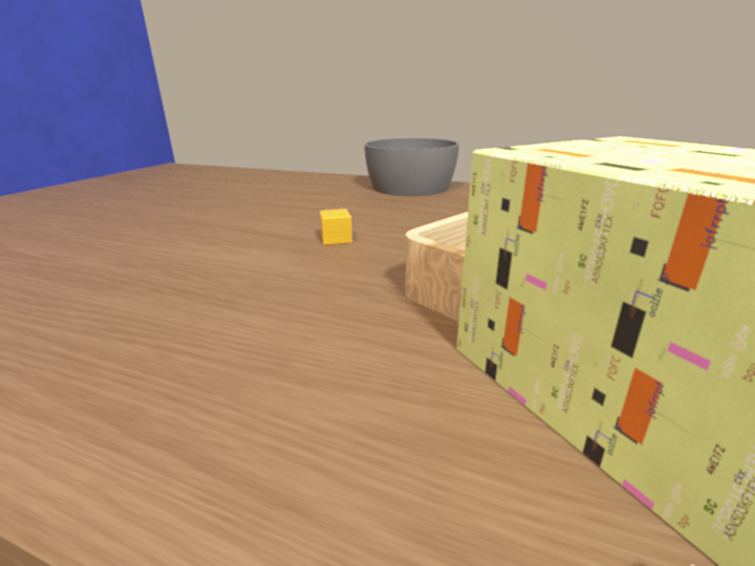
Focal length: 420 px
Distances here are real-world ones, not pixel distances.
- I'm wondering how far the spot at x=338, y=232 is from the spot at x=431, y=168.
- Approx. 7 inches.
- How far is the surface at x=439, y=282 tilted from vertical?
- Approx. 0°.
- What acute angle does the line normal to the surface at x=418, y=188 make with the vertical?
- Approx. 72°.
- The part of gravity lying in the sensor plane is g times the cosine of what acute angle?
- Approx. 25°.
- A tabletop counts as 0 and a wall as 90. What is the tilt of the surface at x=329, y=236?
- Approx. 90°.
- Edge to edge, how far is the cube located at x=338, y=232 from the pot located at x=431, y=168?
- Approx. 5 inches.
